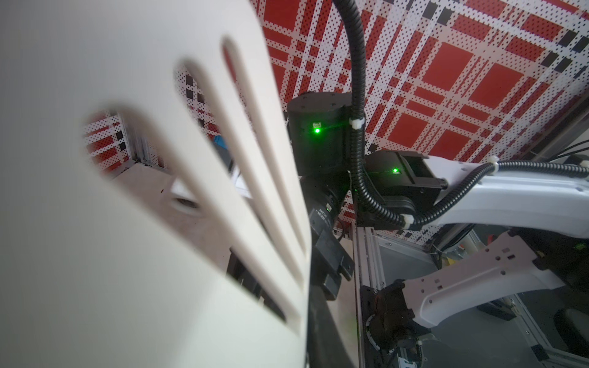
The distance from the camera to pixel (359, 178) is eight inches.
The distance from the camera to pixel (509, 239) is twelve inches.
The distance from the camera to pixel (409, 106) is nineteen inches.
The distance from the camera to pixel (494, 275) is eleven inches.
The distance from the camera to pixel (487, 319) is twenty-three inches.
